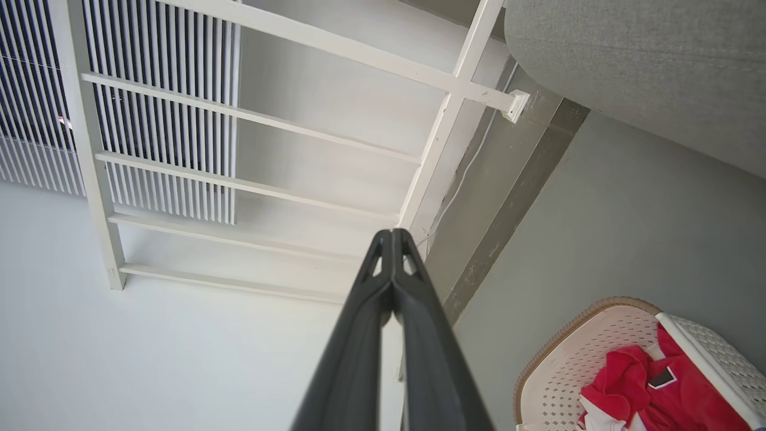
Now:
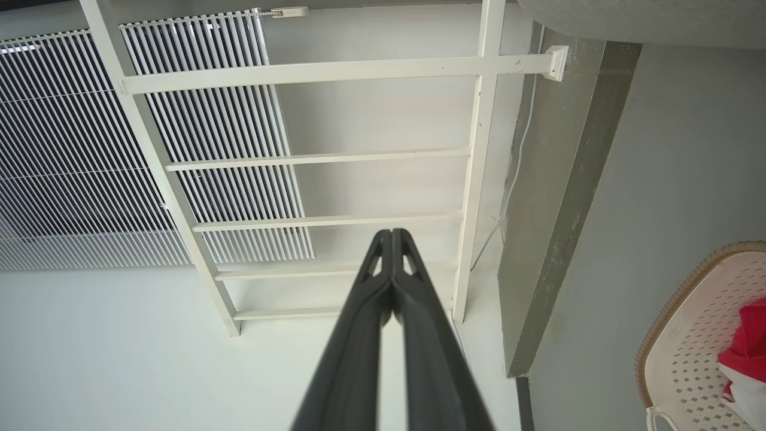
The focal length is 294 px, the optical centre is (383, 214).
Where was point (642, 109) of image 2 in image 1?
[572, 168]
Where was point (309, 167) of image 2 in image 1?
[254, 126]
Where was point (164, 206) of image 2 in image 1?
[65, 119]
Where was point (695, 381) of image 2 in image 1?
[559, 407]
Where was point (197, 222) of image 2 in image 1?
[103, 150]
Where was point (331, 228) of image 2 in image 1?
[260, 198]
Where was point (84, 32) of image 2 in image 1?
out of view
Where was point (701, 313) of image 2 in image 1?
[577, 350]
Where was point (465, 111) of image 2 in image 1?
[426, 123]
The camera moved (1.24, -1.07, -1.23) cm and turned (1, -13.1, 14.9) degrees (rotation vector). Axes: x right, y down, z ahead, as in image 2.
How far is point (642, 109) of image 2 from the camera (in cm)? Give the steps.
In image 1: (572, 168)
Lens distortion: too large to triangulate
Depth ≈ 52.9 cm
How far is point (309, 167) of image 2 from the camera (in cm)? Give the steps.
In image 1: (254, 126)
Lens distortion: small
Corrected for the turn = (254, 126) rotated by (-1, 13.1, -14.9) degrees = (312, 163)
Shift in y = 163 - 167 = -4 px, too small to triangulate
Depth ≈ 104.8 cm
